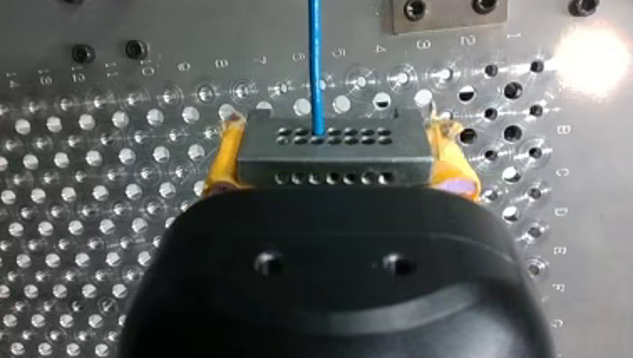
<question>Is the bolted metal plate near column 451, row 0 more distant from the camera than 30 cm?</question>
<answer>no</answer>
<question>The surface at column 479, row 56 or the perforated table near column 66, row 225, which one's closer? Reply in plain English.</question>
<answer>The surface at column 479, row 56 is closer to the camera.</answer>
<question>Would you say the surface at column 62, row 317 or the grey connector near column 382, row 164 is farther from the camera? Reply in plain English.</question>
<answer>That's the surface at column 62, row 317.</answer>
